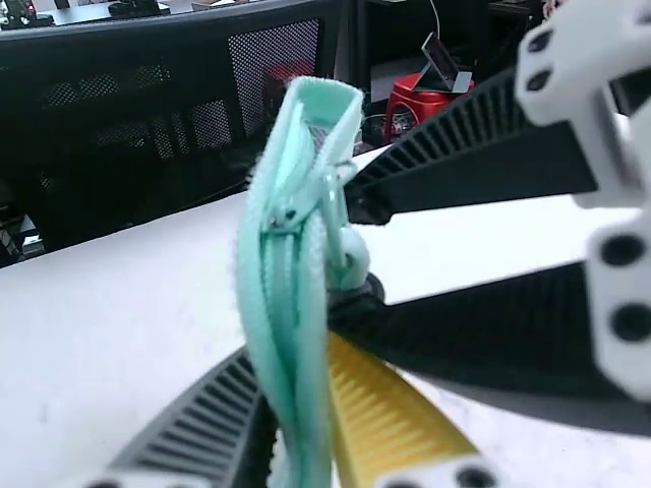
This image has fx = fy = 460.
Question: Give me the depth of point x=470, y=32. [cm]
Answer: About 185.6 cm.

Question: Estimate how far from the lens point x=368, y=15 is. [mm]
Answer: About 1817 mm.

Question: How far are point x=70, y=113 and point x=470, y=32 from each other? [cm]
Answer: About 175.4 cm.

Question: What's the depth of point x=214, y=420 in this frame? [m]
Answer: About 0.093 m.

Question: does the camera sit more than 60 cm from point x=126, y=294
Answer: Nope.

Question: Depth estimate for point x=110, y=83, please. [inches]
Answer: About 19.1 in.

